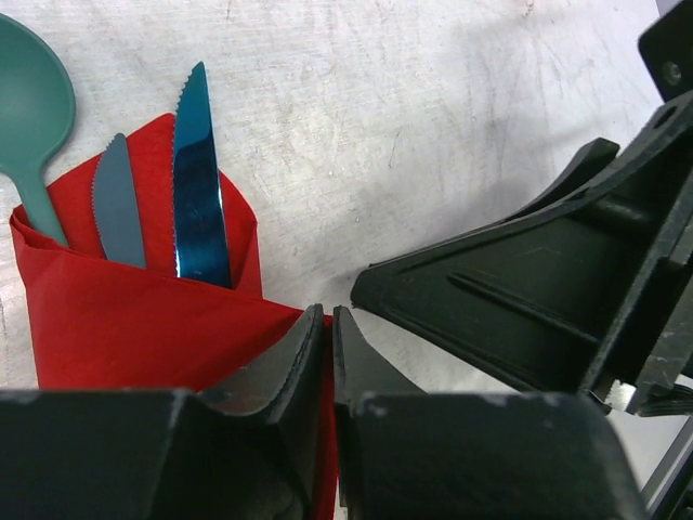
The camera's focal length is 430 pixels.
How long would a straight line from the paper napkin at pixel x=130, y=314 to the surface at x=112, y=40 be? about 10.1cm
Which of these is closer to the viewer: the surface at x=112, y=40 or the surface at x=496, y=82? the surface at x=112, y=40
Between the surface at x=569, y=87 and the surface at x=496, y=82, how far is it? about 8.5cm
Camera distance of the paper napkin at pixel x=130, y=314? about 14.0cm
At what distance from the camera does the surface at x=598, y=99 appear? about 33.6cm
